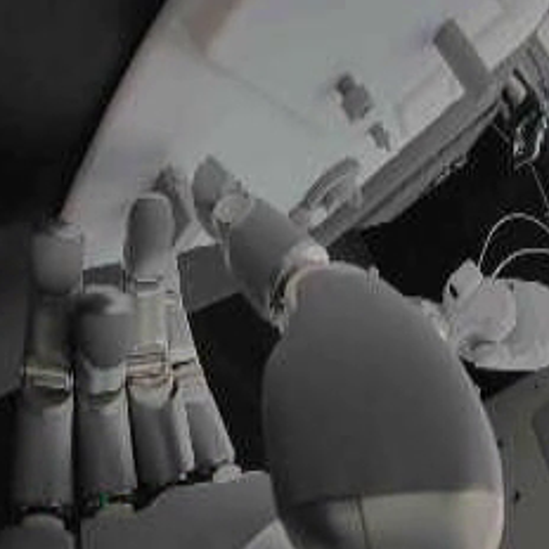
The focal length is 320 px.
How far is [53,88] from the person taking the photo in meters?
0.077

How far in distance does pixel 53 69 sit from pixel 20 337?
0.532ft

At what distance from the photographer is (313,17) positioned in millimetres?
95

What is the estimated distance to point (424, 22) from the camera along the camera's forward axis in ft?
0.435

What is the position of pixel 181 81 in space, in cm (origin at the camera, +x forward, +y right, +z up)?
(9.9, -3.1, 5.3)

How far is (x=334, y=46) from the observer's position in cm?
11.3

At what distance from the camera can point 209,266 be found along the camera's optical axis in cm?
31.1

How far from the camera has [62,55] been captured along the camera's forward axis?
7.1 centimetres

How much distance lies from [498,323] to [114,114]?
1.883ft

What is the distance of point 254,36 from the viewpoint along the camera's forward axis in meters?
0.088

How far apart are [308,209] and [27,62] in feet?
0.853

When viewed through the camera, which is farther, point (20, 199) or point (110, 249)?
point (110, 249)

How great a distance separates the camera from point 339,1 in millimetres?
94

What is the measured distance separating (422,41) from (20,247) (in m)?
0.219

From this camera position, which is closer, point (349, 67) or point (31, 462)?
point (31, 462)

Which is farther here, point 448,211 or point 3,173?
point 448,211

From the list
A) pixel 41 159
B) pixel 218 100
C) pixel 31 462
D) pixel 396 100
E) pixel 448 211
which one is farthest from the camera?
pixel 448 211

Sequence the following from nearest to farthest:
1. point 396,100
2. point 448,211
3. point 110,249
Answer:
point 110,249 → point 396,100 → point 448,211

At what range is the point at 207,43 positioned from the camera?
0.082 m

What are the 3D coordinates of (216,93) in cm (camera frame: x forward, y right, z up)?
(11.3, -2.1, 5.6)

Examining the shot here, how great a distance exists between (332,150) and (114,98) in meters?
0.182

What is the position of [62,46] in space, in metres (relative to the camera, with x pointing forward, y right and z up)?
(0.069, -0.058, 0.053)

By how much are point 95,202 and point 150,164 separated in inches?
1.03
